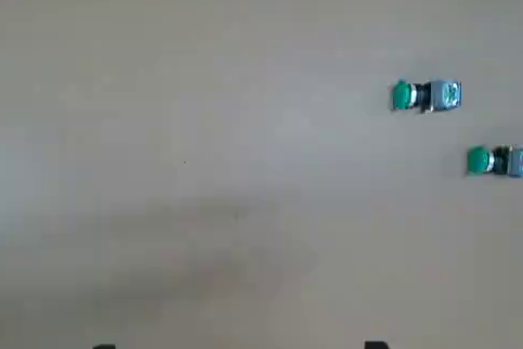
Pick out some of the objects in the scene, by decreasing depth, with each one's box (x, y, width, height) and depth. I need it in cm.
- black plastic part: [492, 146, 18, 30]; 54.1 cm
- black plastic part: [414, 82, 17, 29]; 52.9 cm

